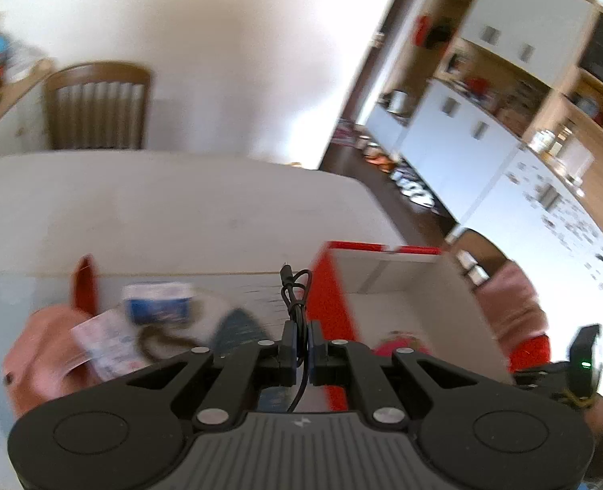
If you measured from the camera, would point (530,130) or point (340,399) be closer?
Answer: point (340,399)
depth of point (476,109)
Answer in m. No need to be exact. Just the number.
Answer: 1.8
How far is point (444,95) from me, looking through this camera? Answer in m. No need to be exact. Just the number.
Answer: 2.1
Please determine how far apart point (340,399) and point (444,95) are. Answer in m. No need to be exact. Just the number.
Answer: 2.5
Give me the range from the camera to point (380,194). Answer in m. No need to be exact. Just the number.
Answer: 2.3
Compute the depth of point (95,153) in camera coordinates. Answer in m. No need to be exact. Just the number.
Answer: 0.5
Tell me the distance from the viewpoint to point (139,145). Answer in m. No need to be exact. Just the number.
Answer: 1.0
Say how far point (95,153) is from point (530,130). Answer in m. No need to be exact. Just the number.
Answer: 2.2
